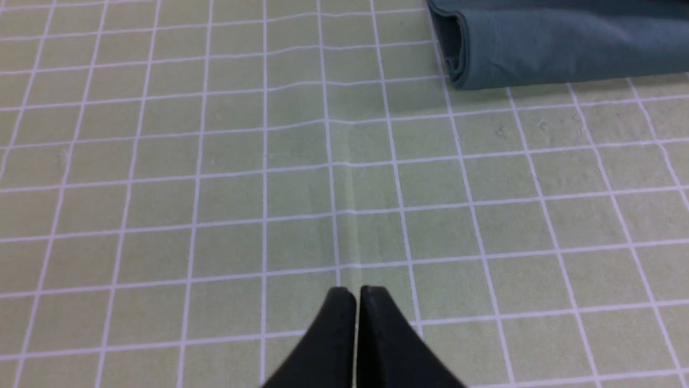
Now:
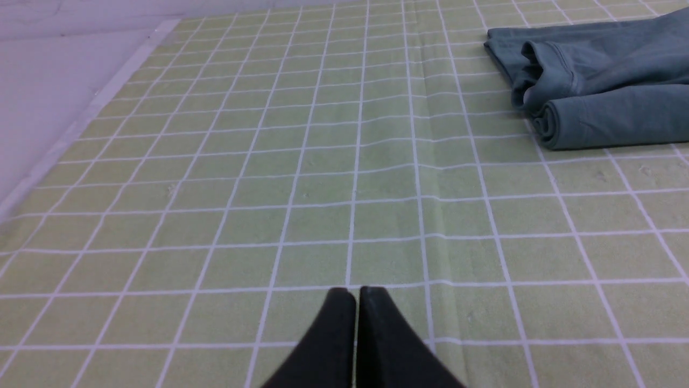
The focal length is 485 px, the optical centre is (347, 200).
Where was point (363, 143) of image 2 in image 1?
[270, 86]
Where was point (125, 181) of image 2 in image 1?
[7, 144]
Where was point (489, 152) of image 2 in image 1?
[399, 102]
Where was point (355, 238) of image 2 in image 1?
[269, 216]
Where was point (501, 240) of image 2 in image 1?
[406, 214]
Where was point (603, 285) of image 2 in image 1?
[488, 261]
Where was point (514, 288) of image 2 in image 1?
[414, 266]
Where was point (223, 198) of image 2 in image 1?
[124, 166]
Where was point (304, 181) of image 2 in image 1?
[211, 142]
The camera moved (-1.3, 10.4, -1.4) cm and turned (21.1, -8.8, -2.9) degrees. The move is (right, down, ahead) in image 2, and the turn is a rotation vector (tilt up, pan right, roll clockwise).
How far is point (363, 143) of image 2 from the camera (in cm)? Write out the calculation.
In image 1: (270, 86)
Lens distortion: small
Corrected for the turn = (270, 86) rotated by (-21.1, 8.8, 2.9) degrees = (348, 266)
Disparity in y = 266 − 143 = 123 px
Pixels from centre = 266 − 200 = 66 px
Depth = (focal length × move down − pixels from centre × move ahead) ÷ disparity = (485 × 10.4 − 66 × (-1.4)) ÷ 123 = (5044 − (-92.4)) ÷ 123 = 5136.4 ÷ 123 = 41.8 cm
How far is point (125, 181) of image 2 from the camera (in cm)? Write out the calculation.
In image 1: (7, 144)
Lens distortion: small
Corrected for the turn = (7, 144) rotated by (-21.1, 8.8, 2.9) degrees = (102, 308)
Disparity in y = 308 − 181 = 127 px
Pixels from centre = 308 − 200 = 108 px
Depth = (focal length × move down − pixels from centre × move ahead) ÷ disparity = (485 × 10.4 − 108 × (-1.4)) ÷ 127 = (5044 − (-151.2)) ÷ 127 = 5195.2 ÷ 127 = 40.9 cm
